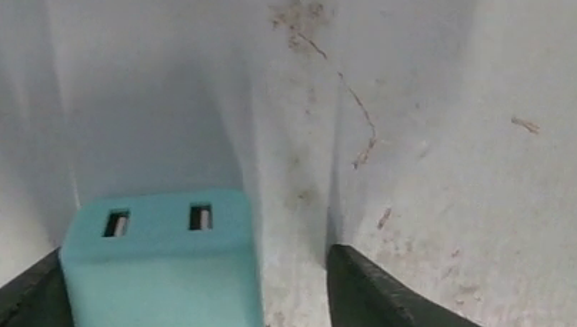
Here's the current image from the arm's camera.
| depth reading for the teal plug at pixel (163, 300) (mm) | 120 |
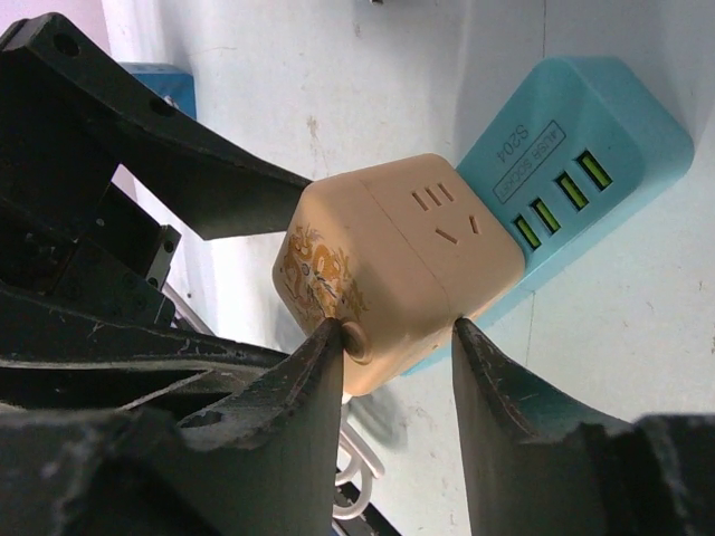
| depth reading for the spot at pixel (694, 239) (mm) | 140 |
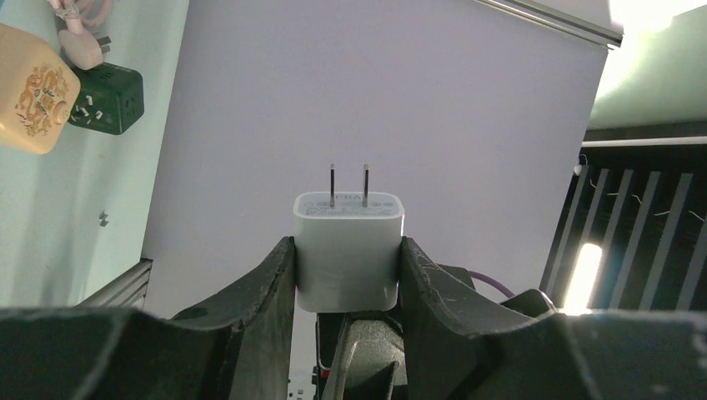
| depth reading for the green cube adapter at pixel (106, 98) (mm) | 358 |
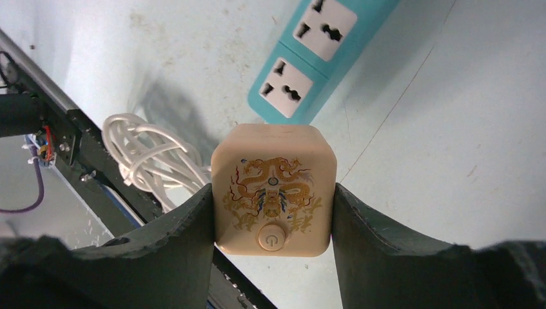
| depth reading for the beige cube plug at pixel (273, 189) (mm) | 122 |
